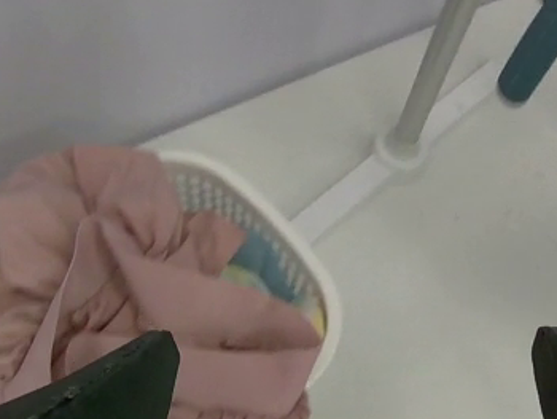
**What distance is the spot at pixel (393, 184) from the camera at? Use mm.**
Maybe 625 mm.

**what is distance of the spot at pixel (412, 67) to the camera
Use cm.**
I'd say 70.7 cm.

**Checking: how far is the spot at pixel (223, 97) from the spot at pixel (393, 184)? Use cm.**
Approximately 19.6 cm.

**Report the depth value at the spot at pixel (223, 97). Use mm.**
Maybe 664 mm.

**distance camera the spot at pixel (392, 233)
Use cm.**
Its depth is about 59.6 cm.

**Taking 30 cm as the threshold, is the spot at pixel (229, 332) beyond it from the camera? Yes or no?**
yes

